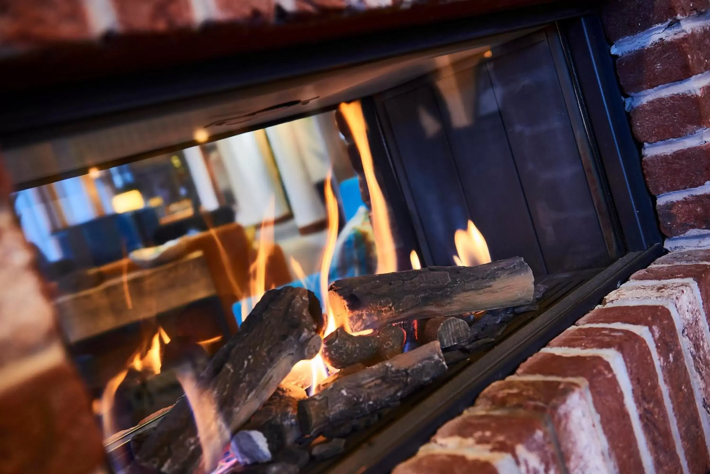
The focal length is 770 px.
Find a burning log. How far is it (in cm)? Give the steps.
Position in the image: (430, 293)
Edge pixels: (331, 306), (532, 280)
Size in pixels = √((532 - 331)² + (306 - 280)²) = 203 px
Actual size ≈ 33.0 cm
Depth = focal length · actual size / size in pixels = 770 · 33.0 / 203 = 125.2 cm
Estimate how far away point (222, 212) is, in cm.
132.4
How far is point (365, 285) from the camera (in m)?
1.257
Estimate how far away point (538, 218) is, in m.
1.499
